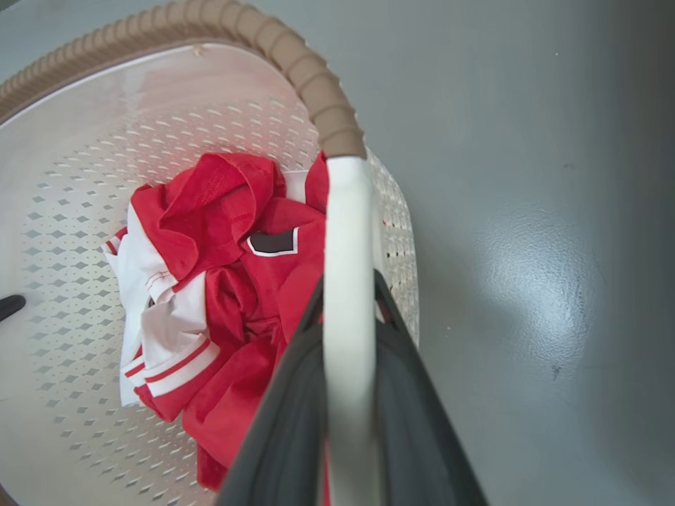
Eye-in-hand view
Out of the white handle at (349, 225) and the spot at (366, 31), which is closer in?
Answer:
white handle at (349, 225)
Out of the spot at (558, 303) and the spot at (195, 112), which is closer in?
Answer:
spot at (195, 112)
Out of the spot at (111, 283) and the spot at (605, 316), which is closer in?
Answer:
spot at (605, 316)
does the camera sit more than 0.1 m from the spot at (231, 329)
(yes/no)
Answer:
yes
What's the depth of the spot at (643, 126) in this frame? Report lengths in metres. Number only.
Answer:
0.193
